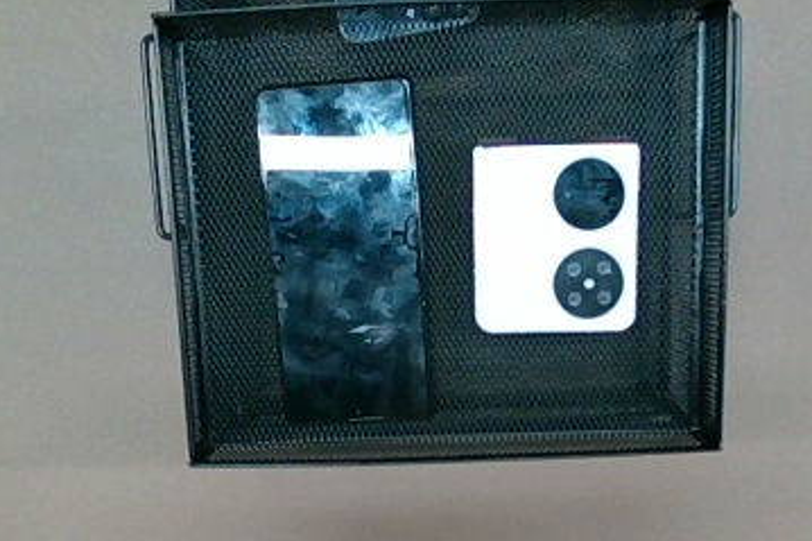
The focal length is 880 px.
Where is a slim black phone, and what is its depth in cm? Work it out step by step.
Position in the image: (338, 155)
Edges: (331, 84), (359, 420)
Span in the image = sqrt((359 - 331)^2 + (420 - 84)^2) = 337 px
Actual span: about 15.7 cm
Distance = focal length * actual span / span in the image = 880 * 15.7 / 337 = 41.0 cm
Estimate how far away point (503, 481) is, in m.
0.563
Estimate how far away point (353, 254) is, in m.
0.413
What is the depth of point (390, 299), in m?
0.417
